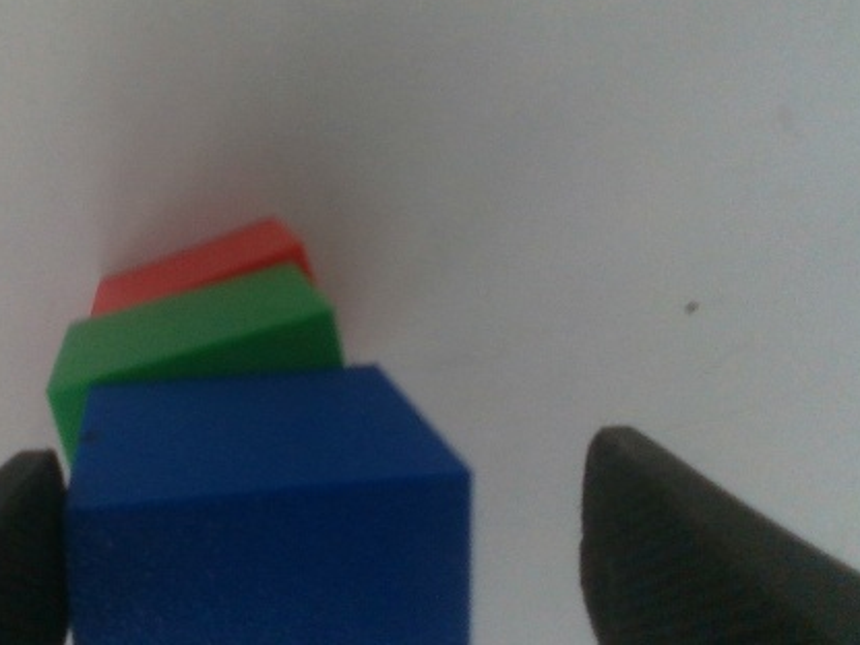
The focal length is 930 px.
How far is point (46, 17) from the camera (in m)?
0.228
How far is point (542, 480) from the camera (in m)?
0.269
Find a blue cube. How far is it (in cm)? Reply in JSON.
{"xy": [269, 507], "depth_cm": 11.9}
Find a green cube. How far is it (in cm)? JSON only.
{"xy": [251, 325], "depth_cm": 17.3}
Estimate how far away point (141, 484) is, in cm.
11.9
